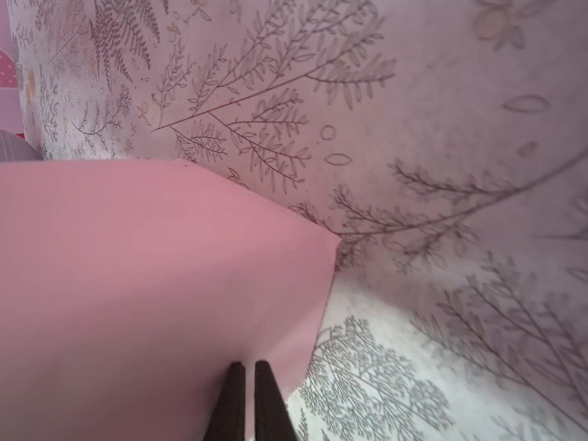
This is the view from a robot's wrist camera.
| farther of the point at (196, 142) and the point at (578, 229) | the point at (196, 142) |
| direct distance the point at (552, 362)–the point at (51, 74) | 493 mm |
| the point at (541, 73) z distance from camera | 86 mm |
| the point at (552, 362) z-depth | 95 mm |
